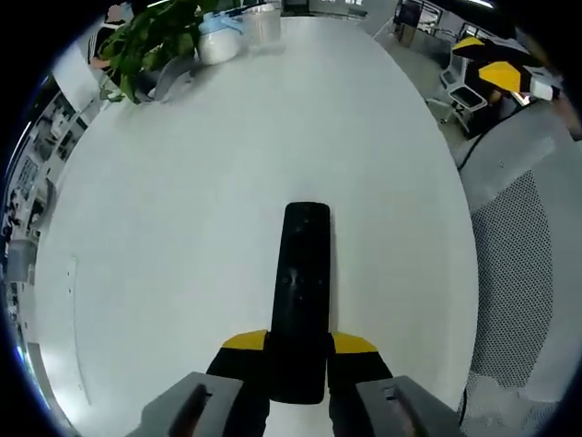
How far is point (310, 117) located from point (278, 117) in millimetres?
41

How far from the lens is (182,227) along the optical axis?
0.177 meters

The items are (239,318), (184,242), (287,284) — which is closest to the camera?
(287,284)

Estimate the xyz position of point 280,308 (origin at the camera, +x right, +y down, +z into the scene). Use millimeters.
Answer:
(-7, 55, 111)

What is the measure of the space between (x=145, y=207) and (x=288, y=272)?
19.8cm

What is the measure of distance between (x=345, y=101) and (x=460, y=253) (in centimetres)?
25.0

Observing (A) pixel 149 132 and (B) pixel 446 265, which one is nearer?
(B) pixel 446 265

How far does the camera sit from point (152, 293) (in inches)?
5.96

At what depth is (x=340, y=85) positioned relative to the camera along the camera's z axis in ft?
0.858

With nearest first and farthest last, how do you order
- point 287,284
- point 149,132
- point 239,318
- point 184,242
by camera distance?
point 287,284, point 239,318, point 184,242, point 149,132

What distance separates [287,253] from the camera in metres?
0.127

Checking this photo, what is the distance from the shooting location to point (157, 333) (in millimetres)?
136

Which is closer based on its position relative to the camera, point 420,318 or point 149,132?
point 420,318

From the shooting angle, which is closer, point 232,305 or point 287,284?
point 287,284

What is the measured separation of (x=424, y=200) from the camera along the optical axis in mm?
176

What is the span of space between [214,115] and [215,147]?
7.3 cm

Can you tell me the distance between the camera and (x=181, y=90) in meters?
0.297

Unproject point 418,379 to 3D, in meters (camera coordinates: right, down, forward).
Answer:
(0.121, 0.151, 0.106)

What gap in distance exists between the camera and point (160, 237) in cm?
17.4

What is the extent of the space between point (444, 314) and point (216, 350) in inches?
8.58

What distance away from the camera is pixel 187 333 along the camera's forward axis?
137 mm

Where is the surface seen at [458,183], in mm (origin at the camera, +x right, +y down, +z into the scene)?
(217, -51, 182)

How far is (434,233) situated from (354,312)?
0.117 metres
